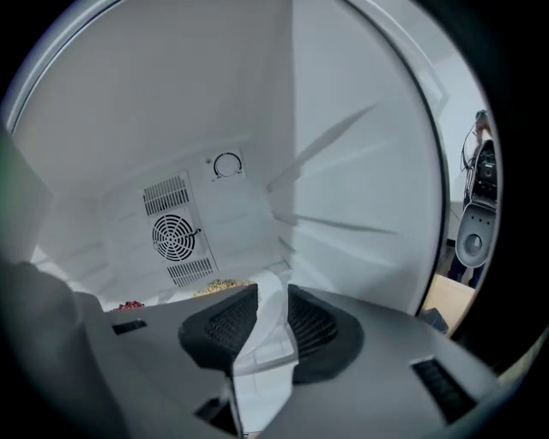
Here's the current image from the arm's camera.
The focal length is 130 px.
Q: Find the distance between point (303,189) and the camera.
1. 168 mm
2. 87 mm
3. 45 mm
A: 2. 87 mm
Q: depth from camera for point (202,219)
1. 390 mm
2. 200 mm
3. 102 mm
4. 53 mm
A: 2. 200 mm
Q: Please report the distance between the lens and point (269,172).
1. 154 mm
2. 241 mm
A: 1. 154 mm
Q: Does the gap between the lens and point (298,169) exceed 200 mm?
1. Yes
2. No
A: 2. No
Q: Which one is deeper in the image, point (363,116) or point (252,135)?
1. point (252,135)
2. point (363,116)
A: 1. point (252,135)
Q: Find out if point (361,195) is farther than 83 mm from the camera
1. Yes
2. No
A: 2. No
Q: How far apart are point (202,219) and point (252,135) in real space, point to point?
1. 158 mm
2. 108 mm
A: 1. 158 mm
